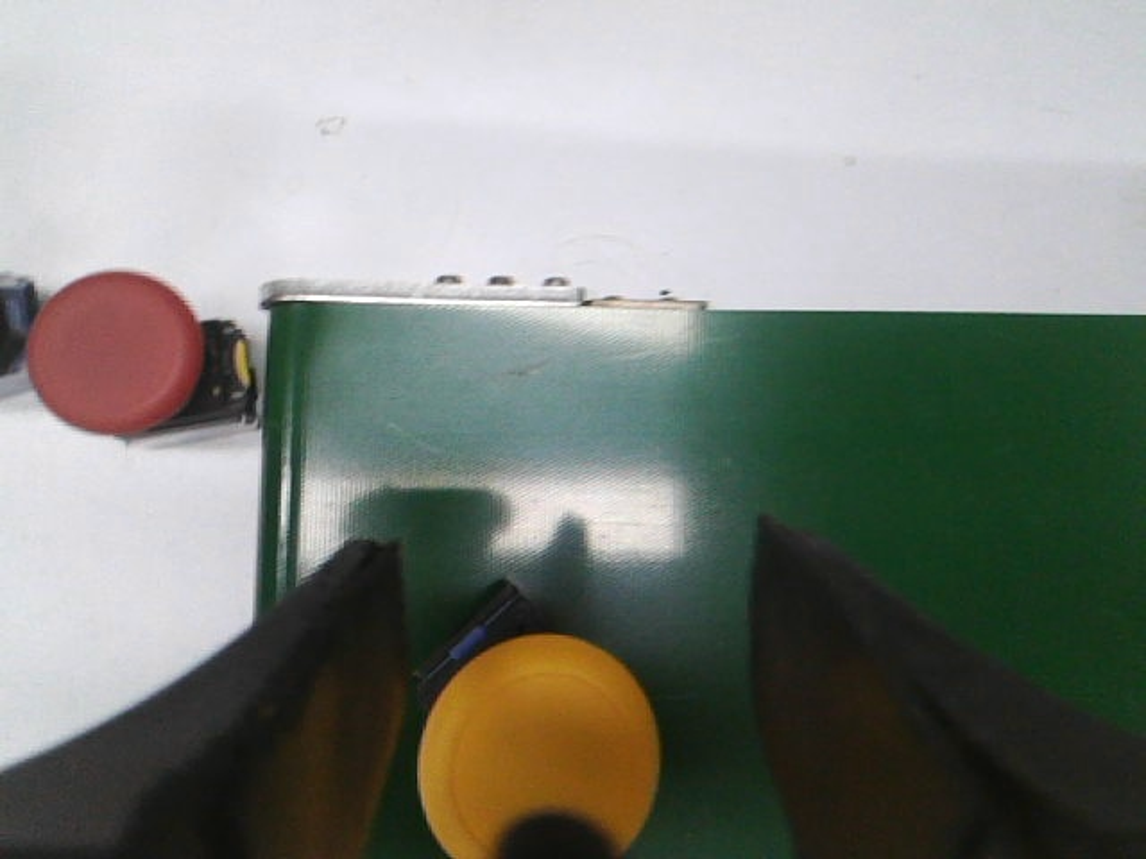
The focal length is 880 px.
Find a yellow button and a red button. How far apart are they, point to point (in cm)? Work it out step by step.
Yellow button: pixel (543, 725), depth ≈ 15.6 cm
Red button: pixel (117, 339), depth ≈ 20.4 cm
Offset across the image ≈ 12.3 cm
Depth offset = 20.4 - 15.6 = 4.8 cm
Total distance = √(offset across the image² + depth offset²) = √(12.3² + 4.8²) = 13.2 cm
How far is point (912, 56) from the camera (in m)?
0.323
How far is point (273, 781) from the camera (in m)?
0.078
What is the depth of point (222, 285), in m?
0.279
